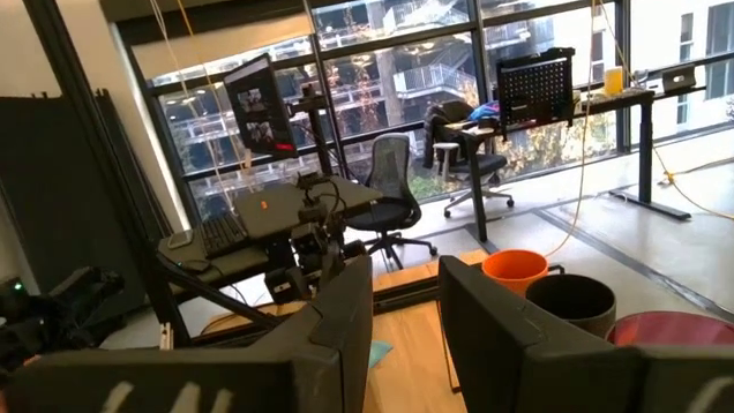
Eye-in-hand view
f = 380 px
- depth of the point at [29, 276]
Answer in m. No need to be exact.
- around 2.53m
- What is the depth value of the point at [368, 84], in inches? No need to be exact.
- around 146in
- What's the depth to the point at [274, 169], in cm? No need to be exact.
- around 368cm
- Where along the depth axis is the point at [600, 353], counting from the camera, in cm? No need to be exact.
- around 4cm
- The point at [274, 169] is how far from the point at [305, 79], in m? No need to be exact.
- around 0.92m
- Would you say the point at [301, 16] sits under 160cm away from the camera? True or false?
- false
